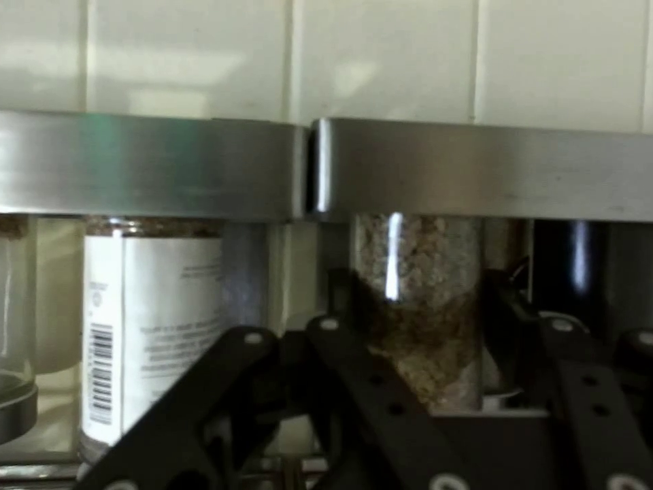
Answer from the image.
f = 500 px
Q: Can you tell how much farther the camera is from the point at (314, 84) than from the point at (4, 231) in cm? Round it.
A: Approx. 5 centimetres.
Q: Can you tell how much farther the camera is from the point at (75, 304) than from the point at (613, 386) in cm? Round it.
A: Approx. 11 centimetres.
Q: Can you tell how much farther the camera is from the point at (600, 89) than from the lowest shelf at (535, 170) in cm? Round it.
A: Approx. 9 centimetres.
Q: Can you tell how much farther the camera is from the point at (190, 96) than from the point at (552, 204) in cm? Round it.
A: Approx. 7 centimetres.
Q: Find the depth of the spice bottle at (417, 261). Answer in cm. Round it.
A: Approx. 14 centimetres.
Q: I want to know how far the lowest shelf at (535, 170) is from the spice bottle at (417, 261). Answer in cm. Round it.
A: Approx. 4 centimetres.
